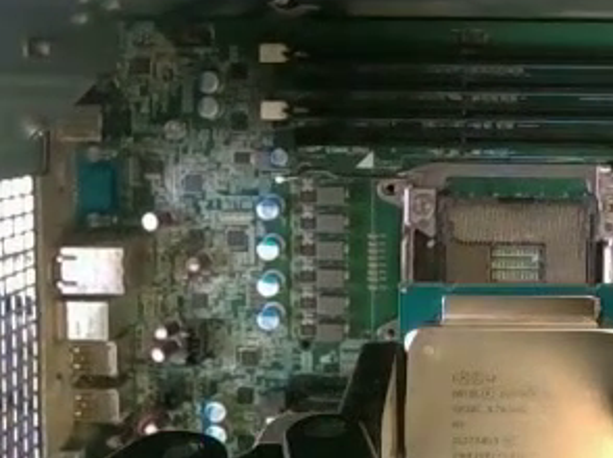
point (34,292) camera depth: 30 cm
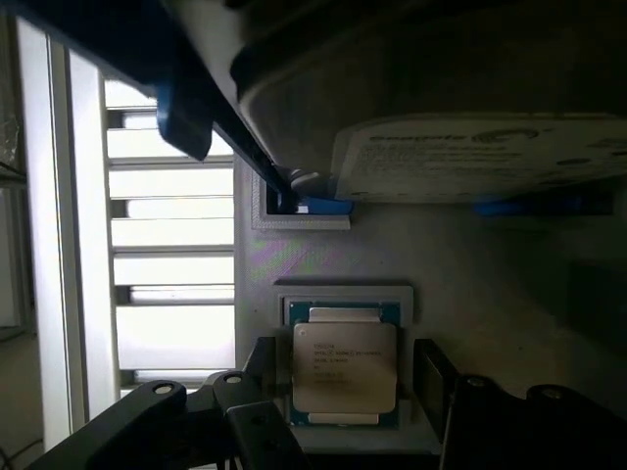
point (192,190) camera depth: 17 cm
